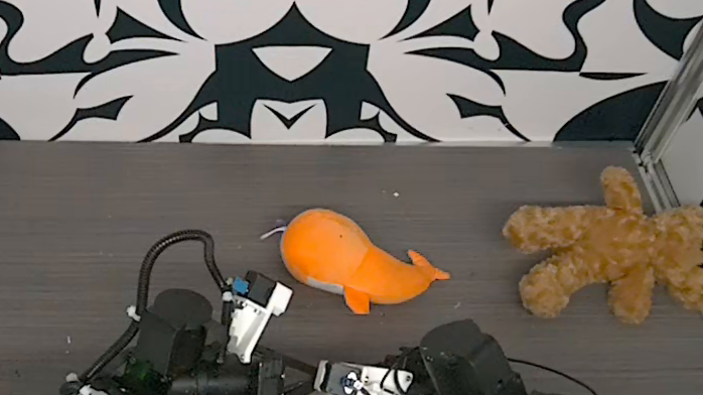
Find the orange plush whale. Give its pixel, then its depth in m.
(326, 247), 1.021 m
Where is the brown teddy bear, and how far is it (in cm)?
(636, 251), 101.7 cm
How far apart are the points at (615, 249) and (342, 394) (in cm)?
52.0
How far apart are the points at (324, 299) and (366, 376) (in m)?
0.29
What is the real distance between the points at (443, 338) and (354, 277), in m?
0.33
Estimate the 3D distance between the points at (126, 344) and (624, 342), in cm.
68.4
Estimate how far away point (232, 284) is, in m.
0.79
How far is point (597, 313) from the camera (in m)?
1.03
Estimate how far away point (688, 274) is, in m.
1.02
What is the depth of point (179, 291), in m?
0.74
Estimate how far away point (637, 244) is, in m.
1.02
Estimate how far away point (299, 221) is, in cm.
103.9
